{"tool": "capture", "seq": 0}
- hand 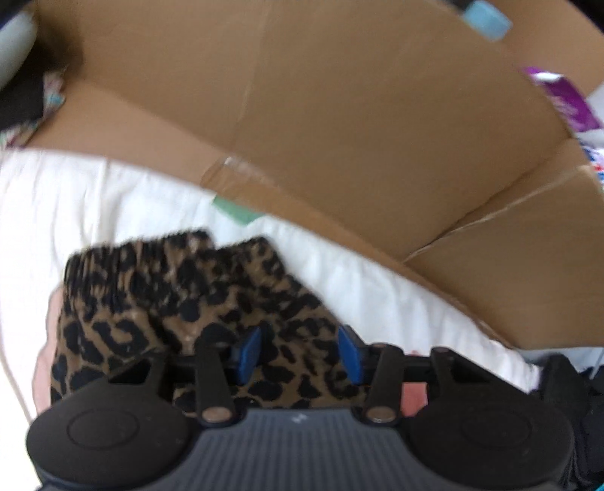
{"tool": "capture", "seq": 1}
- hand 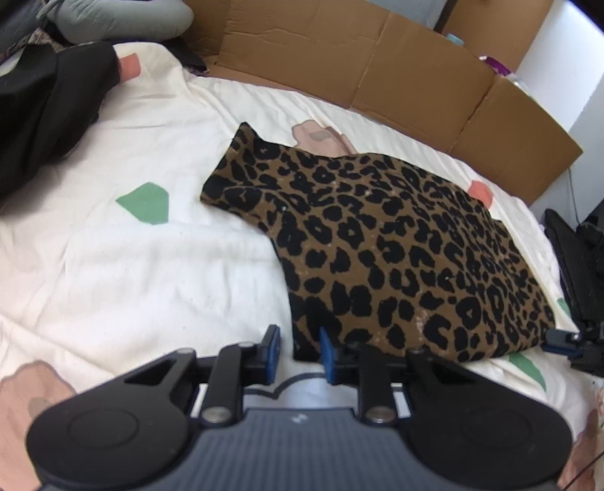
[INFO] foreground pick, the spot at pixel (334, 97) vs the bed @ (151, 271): the bed @ (151, 271)
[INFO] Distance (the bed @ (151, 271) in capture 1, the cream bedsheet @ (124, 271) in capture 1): 20 mm
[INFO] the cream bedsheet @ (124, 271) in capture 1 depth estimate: 159 mm
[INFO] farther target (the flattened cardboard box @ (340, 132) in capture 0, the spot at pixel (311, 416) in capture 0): the flattened cardboard box @ (340, 132) in capture 0
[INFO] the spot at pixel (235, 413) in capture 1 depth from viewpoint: 60 mm
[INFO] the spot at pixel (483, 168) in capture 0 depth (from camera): 182 mm
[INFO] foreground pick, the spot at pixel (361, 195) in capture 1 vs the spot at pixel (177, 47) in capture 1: the spot at pixel (361, 195) in capture 1
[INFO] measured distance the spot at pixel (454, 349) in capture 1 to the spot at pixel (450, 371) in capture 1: 131 mm
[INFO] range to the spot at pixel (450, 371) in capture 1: 73 mm
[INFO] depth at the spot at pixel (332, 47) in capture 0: 162 mm
